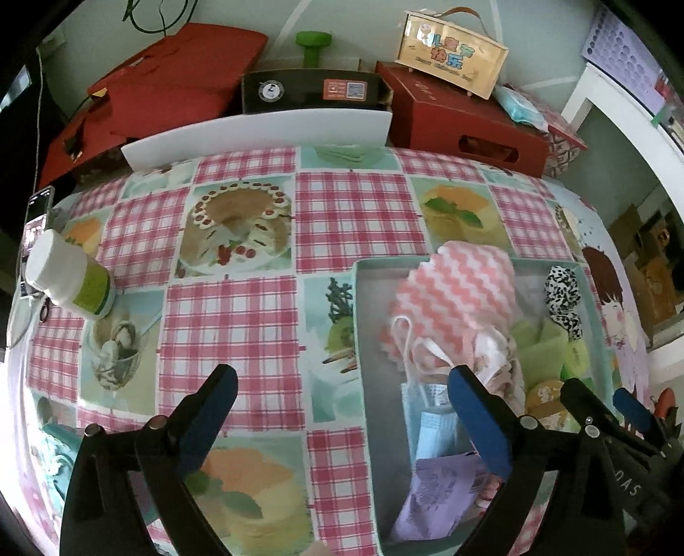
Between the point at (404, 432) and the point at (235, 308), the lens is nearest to the point at (404, 432).
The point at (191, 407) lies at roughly 7.3 centimetres from the camera.
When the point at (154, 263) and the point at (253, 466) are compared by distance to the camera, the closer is the point at (253, 466).
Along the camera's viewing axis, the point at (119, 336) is 18.1 centimetres out.
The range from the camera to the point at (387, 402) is 17.8 centimetres.
